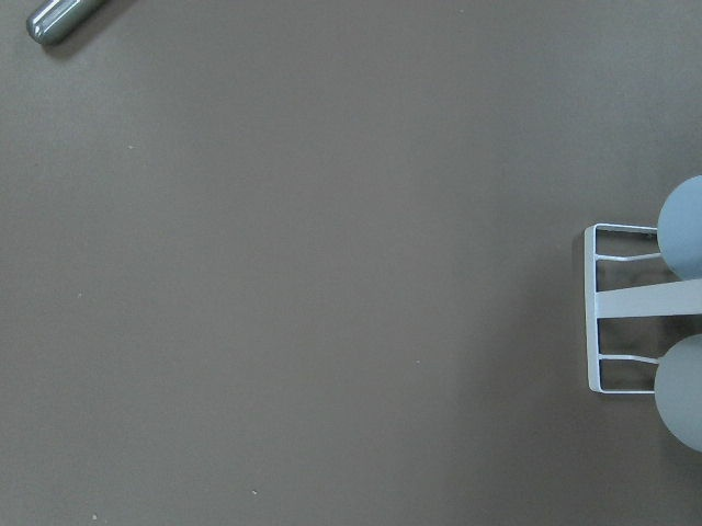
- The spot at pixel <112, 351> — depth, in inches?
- 14.3in.
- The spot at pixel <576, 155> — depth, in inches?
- 16.6in.
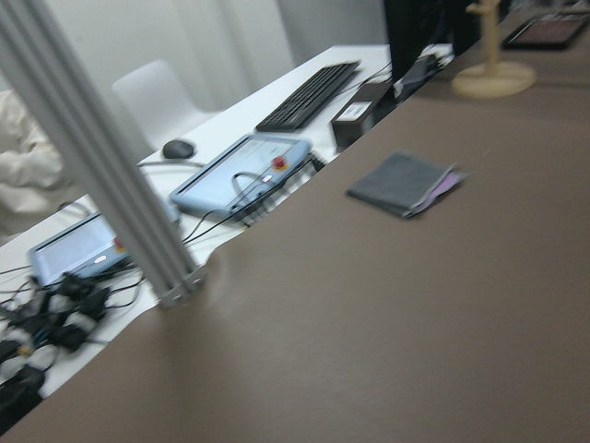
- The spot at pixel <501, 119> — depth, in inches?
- 27.9in.
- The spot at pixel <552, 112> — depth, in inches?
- 27.2in.
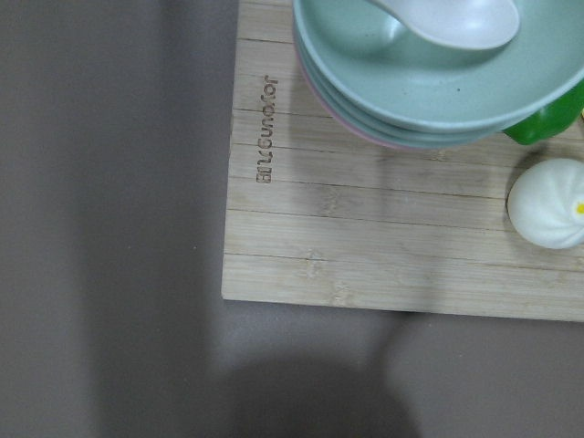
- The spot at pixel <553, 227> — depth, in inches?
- 10.6in.
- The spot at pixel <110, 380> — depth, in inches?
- 12.6in.
